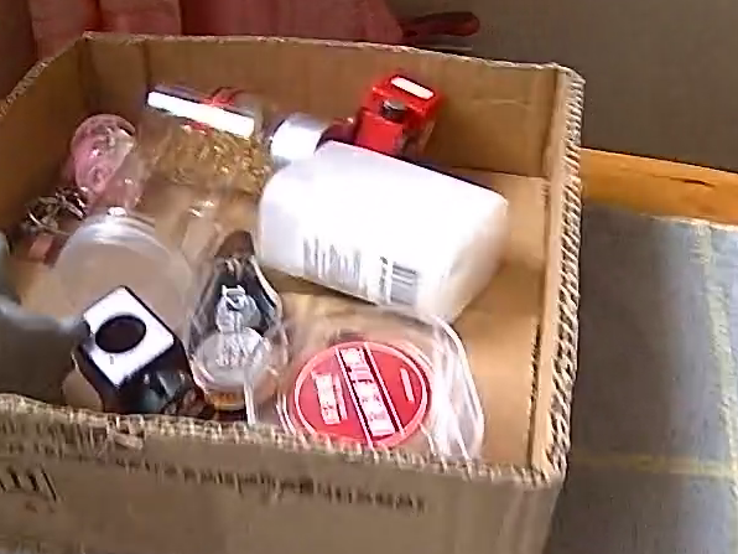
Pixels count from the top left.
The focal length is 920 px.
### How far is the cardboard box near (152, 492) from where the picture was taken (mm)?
265 mm.

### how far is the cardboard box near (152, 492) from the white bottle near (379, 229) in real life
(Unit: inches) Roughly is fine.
5 in.

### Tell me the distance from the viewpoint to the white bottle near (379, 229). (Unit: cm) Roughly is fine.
35 cm.

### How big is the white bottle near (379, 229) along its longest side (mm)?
96 mm.

